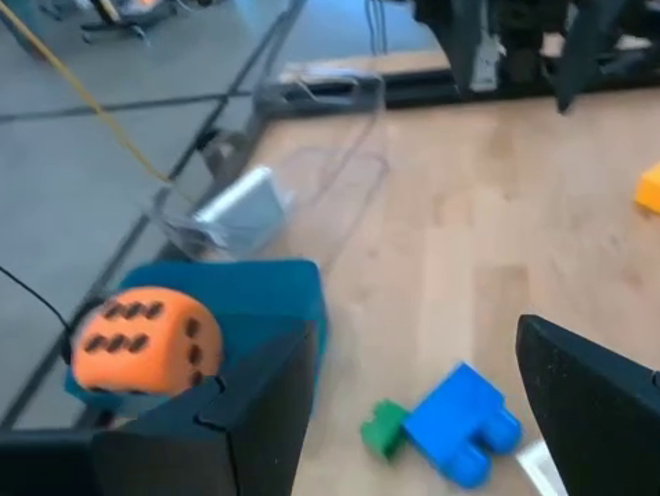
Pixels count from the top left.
the point at 417,319 depth from viewpoint: 38.7 centimeters.
the point at 386,90 depth from viewpoint: 64.1 centimeters.
the point at 426,172 depth from viewpoint: 51.7 centimeters.
the point at 422,347 depth from viewpoint: 36.7 centimeters.
the point at 198,108 depth from viewpoint: 283.1 centimeters.
the point at 140,279 depth from viewpoint: 41.5 centimeters.
estimated depth of the point at 425,270: 42.0 centimeters.
the point at 422,347 to the point at 198,108 dist: 277.6 centimeters.
